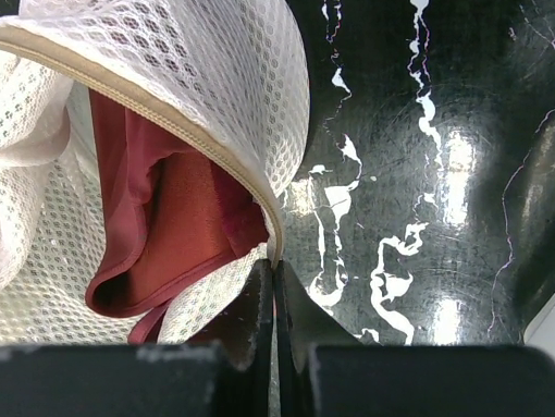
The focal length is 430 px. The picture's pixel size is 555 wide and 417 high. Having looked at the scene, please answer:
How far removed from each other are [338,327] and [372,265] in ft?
0.515

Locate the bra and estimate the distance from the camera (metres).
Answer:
(173, 212), 0.175 metres

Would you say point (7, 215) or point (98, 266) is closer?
point (7, 215)

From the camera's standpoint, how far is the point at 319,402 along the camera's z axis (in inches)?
1.22

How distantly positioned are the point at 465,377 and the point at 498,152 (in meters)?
0.179

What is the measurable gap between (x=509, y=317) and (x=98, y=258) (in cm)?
21.7

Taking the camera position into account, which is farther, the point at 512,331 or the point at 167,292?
the point at 512,331

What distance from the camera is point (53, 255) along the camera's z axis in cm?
19.6

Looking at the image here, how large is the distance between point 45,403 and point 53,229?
0.609 feet

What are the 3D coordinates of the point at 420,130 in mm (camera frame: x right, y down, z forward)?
(65, -36, 193)

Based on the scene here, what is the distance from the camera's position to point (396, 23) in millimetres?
175

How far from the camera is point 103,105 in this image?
177mm

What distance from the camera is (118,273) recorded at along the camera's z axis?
0.183m

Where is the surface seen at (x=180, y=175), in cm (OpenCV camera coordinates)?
(-3.9, -1.3, 17.3)

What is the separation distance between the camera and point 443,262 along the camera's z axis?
223 millimetres

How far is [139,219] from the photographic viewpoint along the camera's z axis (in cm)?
17.9

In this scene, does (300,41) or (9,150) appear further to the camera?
(300,41)

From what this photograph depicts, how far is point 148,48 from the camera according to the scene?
0.112 meters

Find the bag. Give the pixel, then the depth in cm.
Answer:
(177, 47), 11.8 cm
